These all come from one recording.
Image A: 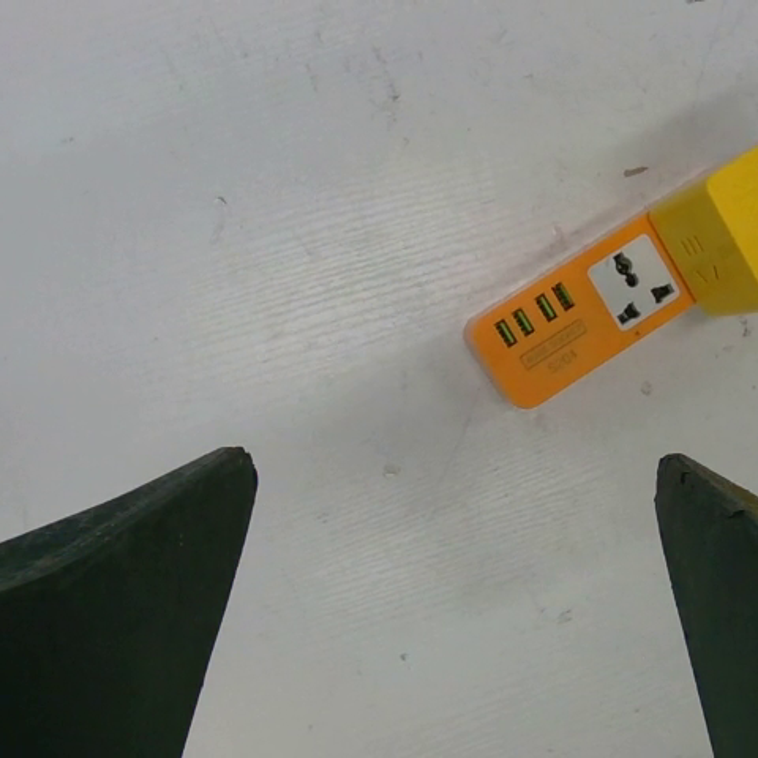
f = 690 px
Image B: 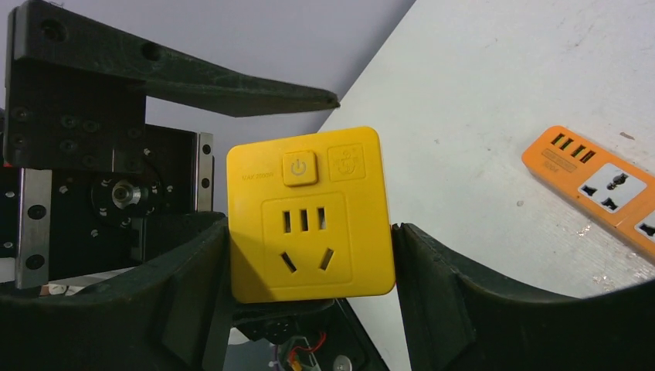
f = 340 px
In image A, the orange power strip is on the right.
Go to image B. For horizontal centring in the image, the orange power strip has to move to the left.
